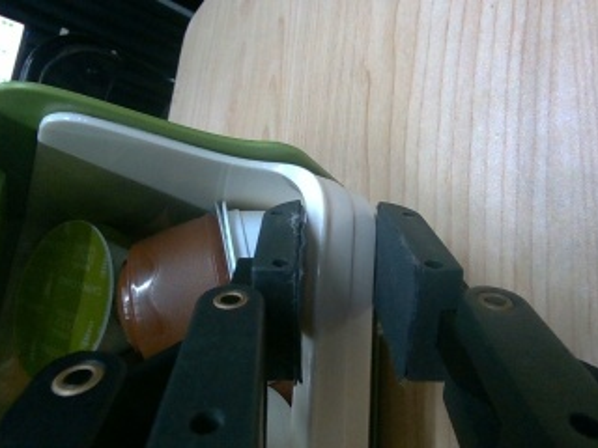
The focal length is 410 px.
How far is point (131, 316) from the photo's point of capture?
4.01 inches

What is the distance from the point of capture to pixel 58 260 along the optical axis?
121 millimetres

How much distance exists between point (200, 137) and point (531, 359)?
71mm

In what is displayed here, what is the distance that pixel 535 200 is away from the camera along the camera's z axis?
117 mm

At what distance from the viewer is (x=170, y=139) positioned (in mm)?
83

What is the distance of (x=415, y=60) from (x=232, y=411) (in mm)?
160

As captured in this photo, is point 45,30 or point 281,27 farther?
point 45,30

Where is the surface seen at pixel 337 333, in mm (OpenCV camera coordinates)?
(8, 22, 83)

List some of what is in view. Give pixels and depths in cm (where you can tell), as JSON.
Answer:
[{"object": "brown capsule", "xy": [172, 286], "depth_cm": 10.2}, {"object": "white tray", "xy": [335, 243]}, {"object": "green capsule", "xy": [66, 294], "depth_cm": 11.6}]

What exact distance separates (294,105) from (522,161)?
150 mm

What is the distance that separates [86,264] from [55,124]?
49 mm

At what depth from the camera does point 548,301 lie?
108 mm

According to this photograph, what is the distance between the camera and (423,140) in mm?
156

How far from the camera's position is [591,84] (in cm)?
11.0

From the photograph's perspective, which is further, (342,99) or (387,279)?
(342,99)

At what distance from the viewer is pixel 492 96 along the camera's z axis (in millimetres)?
135

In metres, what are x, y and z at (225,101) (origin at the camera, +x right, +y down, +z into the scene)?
(-0.062, -0.103, 0.343)
